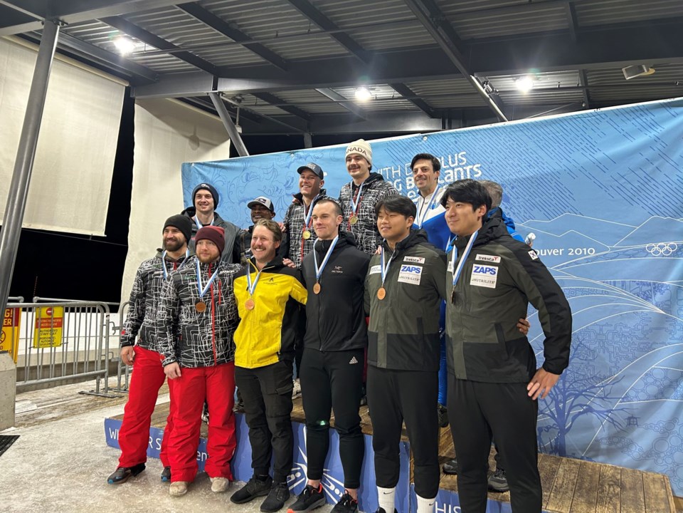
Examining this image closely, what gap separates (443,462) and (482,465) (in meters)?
0.74

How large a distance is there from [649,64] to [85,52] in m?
6.44

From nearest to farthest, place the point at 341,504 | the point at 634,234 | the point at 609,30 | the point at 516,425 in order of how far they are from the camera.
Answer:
1. the point at 516,425
2. the point at 341,504
3. the point at 634,234
4. the point at 609,30

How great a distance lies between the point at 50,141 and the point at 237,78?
2.45 meters

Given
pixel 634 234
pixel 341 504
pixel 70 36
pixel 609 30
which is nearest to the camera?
pixel 341 504

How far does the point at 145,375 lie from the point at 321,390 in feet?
4.21

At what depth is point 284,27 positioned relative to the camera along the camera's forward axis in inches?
204

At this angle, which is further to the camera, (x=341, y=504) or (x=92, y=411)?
(x=92, y=411)

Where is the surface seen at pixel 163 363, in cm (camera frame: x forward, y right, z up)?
(284, -109, -66)

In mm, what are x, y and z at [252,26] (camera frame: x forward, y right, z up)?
(5223, -1008, 2589)

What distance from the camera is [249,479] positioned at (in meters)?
2.91

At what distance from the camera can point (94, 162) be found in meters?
6.18

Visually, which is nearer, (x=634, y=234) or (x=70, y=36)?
(x=634, y=234)

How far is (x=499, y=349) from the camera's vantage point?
6.32ft

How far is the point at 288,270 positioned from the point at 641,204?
236 cm

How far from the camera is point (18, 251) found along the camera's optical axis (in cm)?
718

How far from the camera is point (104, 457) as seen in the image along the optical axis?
11.4 feet

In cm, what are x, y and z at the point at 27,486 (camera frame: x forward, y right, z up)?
(296, -201, -147)

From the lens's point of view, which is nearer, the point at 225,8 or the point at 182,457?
the point at 182,457

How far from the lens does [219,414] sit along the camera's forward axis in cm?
291

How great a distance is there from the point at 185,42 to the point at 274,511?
5.29 metres

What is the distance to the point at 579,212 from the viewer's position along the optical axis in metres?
3.25

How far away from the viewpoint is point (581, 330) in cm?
320
